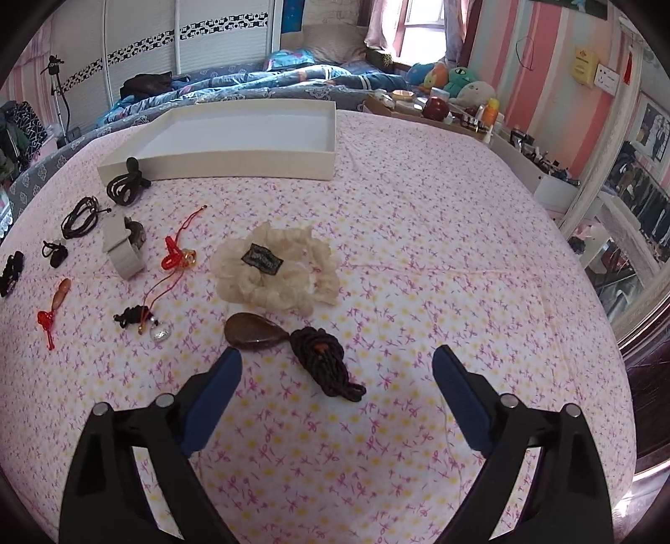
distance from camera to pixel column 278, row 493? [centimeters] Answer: Approx. 9.1 cm
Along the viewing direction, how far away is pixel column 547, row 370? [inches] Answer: Approx. 5.8 in
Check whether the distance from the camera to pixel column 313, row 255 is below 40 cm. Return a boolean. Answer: True
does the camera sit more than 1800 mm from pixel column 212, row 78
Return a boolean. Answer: False
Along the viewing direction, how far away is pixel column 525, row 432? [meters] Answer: Approx. 0.048 m
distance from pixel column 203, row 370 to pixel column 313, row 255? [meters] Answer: Approx. 0.102 m
